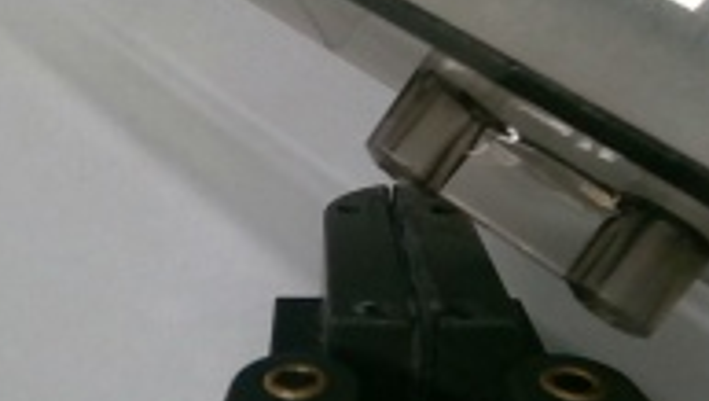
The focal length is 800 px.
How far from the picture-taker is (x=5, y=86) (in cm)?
15.7

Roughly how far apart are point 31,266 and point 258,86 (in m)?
0.05

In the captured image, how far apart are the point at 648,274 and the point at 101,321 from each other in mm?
94

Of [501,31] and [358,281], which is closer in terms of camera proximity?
[358,281]

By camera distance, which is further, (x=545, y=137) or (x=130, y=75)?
(x=130, y=75)

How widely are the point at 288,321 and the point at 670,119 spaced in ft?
0.24

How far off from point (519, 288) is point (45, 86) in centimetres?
10.0

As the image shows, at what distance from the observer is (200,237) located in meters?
0.14

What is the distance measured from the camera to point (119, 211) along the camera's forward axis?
0.14 metres

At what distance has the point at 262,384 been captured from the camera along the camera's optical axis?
70 millimetres

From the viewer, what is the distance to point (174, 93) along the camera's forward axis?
0.484 ft

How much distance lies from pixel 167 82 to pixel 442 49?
84 mm

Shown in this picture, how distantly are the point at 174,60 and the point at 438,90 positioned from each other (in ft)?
0.26

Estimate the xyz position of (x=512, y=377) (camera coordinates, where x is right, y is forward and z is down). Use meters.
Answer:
(0.013, 0.069, 0.015)

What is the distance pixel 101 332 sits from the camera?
0.443 feet

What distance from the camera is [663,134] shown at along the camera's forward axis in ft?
0.41

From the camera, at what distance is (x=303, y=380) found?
70 millimetres

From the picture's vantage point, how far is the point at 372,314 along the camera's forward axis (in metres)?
0.08

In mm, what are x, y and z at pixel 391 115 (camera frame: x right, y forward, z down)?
(4, 87, -9)

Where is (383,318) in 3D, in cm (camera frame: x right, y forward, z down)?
(0.3, 7.5, 1.1)
